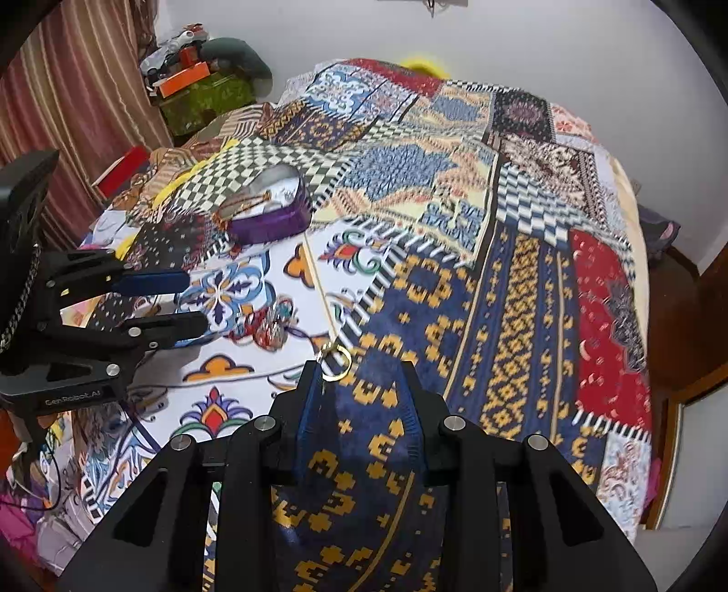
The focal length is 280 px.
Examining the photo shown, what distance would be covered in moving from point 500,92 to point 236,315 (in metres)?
0.789

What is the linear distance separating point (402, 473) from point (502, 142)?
17.94 inches

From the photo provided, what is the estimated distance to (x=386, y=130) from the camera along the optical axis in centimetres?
44.4

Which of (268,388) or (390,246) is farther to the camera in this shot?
(390,246)

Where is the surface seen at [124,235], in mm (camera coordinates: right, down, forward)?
(-641, -183, 575)

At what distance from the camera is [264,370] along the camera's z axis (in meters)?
0.149

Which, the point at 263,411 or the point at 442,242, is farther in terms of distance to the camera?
the point at 442,242

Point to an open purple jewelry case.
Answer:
[269, 205]

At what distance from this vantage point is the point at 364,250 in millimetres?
201

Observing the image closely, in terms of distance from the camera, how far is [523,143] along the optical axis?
41.1 centimetres

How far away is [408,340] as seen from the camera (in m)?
0.157

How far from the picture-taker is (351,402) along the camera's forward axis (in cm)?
13.4

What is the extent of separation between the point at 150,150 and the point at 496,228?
6.528ft

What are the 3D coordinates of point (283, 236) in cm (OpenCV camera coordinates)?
(-6.8, -6.2, 26.0)

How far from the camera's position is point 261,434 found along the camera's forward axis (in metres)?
0.070

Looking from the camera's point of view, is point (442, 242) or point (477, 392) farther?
point (442, 242)

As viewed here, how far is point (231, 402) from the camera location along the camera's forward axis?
0.434 ft

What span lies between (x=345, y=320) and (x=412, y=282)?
53 mm

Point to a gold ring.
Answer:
(335,361)
